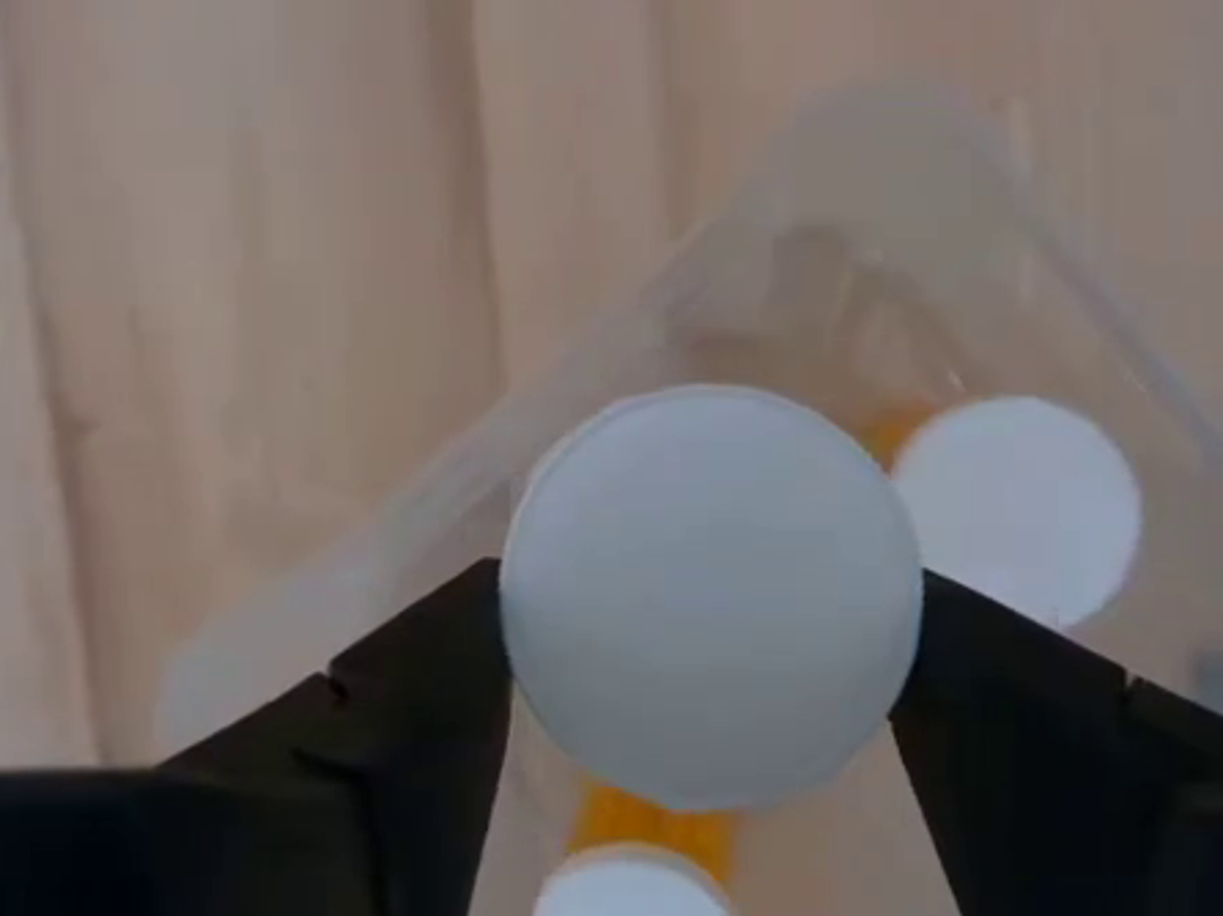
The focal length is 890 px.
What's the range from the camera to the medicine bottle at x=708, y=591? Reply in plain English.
The depth of the medicine bottle at x=708, y=591 is 93 mm.
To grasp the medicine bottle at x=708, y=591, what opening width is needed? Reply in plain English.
The medicine bottle at x=708, y=591 is roughly 44 mm across.
